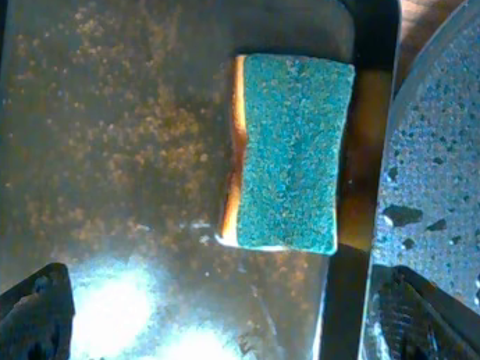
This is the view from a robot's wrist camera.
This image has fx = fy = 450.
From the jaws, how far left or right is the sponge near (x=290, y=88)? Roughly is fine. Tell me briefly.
Just about 0.03 meters to the right.
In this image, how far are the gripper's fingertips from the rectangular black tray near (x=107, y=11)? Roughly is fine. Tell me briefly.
0.17 meters in a straight line.
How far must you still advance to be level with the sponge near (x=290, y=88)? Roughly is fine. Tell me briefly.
The sponge near (x=290, y=88): 0.12 meters.
